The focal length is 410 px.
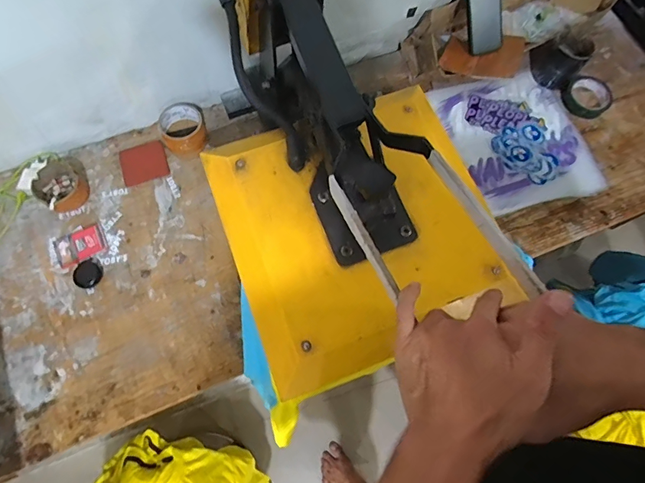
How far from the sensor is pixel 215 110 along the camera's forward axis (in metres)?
0.860

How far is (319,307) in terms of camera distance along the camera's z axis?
0.554 meters

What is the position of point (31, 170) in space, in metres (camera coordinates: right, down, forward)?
(-0.567, -0.137, 0.769)

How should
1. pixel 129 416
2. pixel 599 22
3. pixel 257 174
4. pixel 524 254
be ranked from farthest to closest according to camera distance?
1. pixel 599 22
2. pixel 524 254
3. pixel 129 416
4. pixel 257 174

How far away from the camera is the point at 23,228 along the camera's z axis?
2.476ft

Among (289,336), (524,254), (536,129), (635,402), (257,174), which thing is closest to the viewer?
(635,402)

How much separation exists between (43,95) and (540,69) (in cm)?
102.9

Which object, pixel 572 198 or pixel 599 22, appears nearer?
pixel 572 198

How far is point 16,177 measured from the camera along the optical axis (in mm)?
778

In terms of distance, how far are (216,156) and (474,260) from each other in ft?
1.326

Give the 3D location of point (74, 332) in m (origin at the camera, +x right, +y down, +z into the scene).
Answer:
(-0.435, 0.158, 0.711)

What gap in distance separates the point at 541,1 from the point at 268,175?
2.873 ft

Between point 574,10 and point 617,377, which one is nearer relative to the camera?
point 617,377

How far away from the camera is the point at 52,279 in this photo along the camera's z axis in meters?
0.732

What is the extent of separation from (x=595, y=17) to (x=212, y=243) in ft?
3.485

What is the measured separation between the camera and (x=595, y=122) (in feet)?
2.987

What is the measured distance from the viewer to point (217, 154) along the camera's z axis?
61.7 centimetres

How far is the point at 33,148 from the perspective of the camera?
0.780 metres

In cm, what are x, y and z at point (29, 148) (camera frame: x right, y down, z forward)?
(-57.7, -18.3, 77.8)

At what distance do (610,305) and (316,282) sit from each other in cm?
77.3

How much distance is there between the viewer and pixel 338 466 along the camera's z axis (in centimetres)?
134.1

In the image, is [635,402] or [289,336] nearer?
[635,402]

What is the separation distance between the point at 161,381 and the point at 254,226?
1.078ft
